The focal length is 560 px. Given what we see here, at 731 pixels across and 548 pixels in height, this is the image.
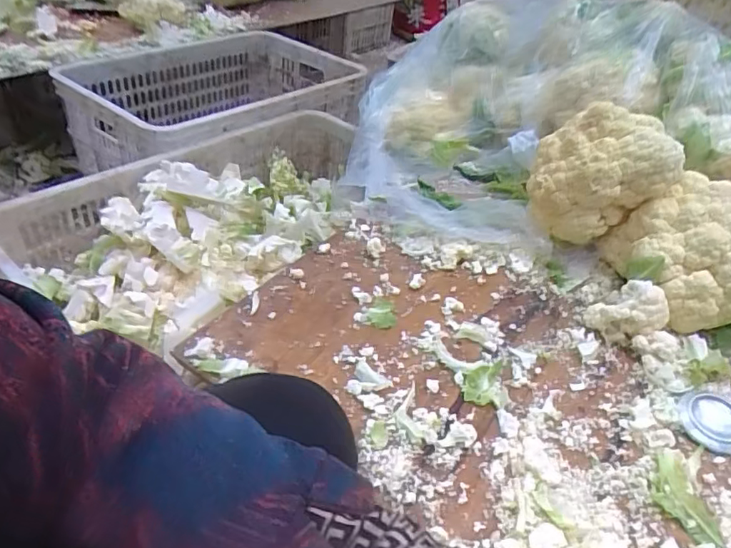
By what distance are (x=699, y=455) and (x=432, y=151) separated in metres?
0.555

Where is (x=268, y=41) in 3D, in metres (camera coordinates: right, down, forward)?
(-0.201, -0.486, 1.178)

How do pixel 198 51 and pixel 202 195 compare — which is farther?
pixel 198 51

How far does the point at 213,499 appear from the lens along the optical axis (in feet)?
0.803

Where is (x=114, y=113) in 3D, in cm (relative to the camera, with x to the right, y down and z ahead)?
(-40.2, -25.7, 91.4)

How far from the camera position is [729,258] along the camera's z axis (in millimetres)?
571

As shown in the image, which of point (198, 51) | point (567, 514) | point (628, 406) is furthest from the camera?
point (198, 51)

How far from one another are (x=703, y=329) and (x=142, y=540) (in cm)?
57.3

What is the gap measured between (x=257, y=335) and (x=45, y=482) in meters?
0.327

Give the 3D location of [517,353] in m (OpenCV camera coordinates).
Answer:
(0.156, 0.081, 0.570)

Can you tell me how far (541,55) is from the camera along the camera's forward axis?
2.762 ft

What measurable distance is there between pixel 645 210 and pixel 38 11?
1.232 meters

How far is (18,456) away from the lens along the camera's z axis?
23.2cm

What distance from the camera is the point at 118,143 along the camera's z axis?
97.7cm

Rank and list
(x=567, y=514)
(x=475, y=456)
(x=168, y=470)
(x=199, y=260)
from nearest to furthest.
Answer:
(x=168, y=470) → (x=567, y=514) → (x=475, y=456) → (x=199, y=260)

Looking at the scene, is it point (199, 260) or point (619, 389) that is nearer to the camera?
point (619, 389)

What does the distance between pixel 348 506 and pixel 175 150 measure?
2.672ft

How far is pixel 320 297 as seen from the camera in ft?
2.022

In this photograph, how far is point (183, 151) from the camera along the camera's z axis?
933mm

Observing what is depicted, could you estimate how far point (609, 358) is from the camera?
0.575m

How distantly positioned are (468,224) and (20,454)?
54.5 cm

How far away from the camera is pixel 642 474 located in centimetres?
46.9
